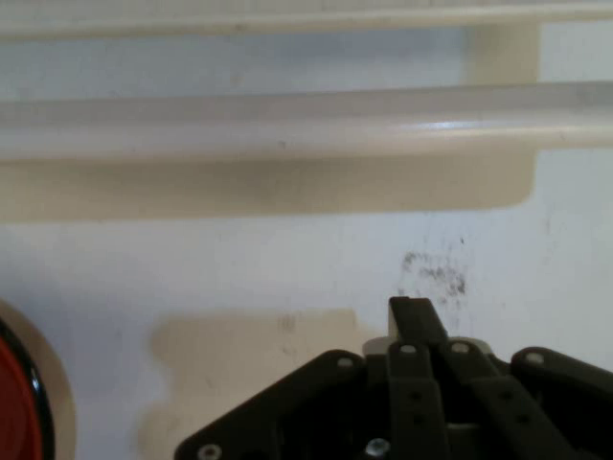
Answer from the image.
Pick the farther one: point (x=69, y=55) or point (x=464, y=126).
point (x=69, y=55)

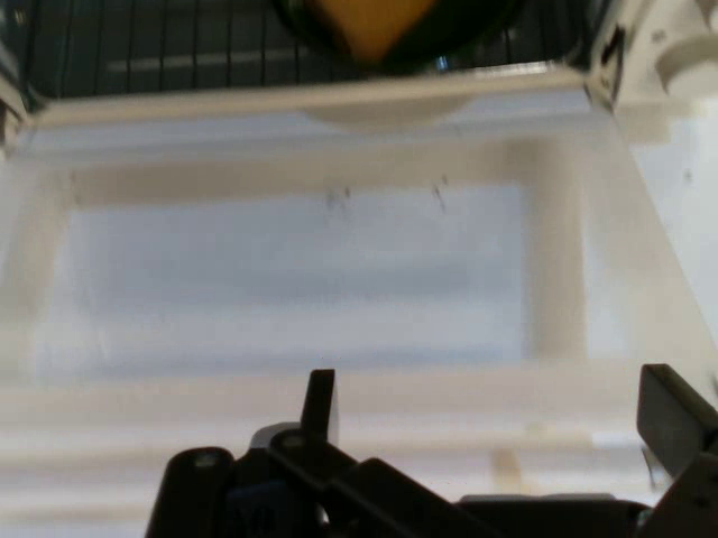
Pick the farther one: point (x=701, y=48) or point (x=103, y=343).
point (x=103, y=343)

